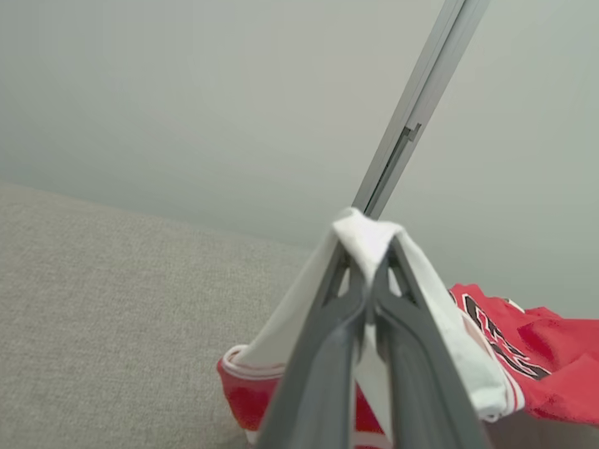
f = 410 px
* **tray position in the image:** Not visible.
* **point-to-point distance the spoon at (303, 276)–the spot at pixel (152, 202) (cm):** Not in view.
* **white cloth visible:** Yes.
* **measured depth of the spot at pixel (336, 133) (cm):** 66.1
